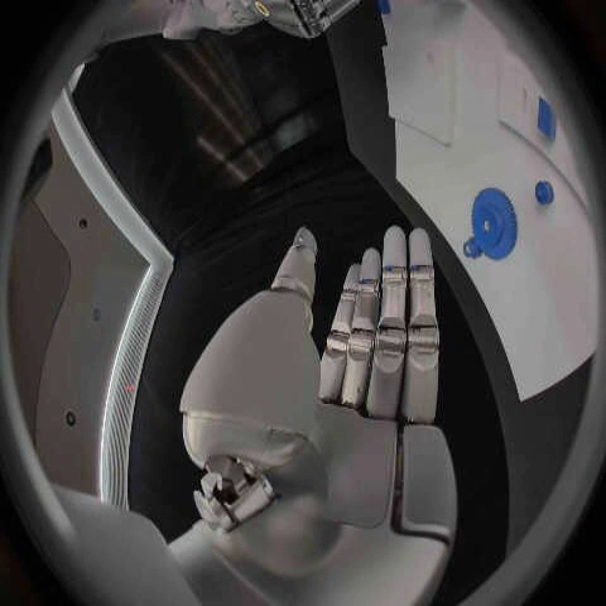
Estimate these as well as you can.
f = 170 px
From the camera's viewpoint, the farther of the point at (278,143) and the point at (254,192) is the point at (254,192).
From the point at (158,312) to the point at (297,150) it is sixty-seven inches.
The distance separating the point at (278,143) and the point at (254,192) is roughly sixteen inches.
